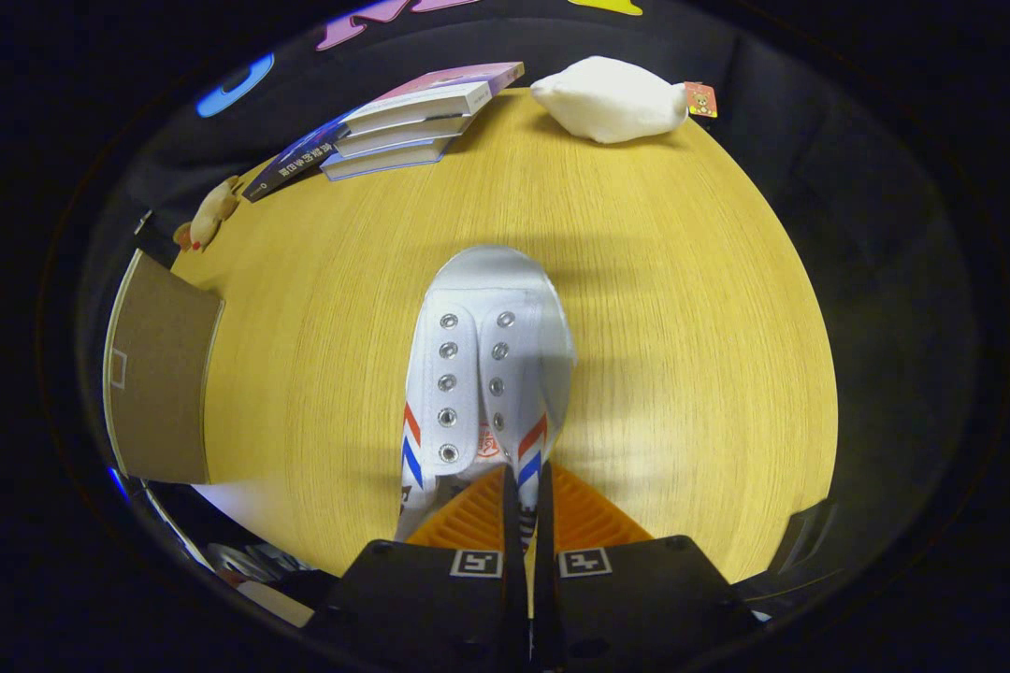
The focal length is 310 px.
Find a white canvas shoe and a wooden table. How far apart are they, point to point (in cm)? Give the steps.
White canvas shoe: at (485, 346), depth ≈ 15.3 cm
Wooden table: at (672, 308), depth ≈ 20.1 cm
Offset in the image plane ≈ 12.8 cm
Depth offset = 20.1 - 15.3 = 4.8 cm
Straight-line distance = √(offset in the image plane² + depth offset²) = √(12.8² + 4.8²) = 13.7 cm
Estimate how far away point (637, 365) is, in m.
0.19
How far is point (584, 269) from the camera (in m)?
0.21
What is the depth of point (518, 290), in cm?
16.6
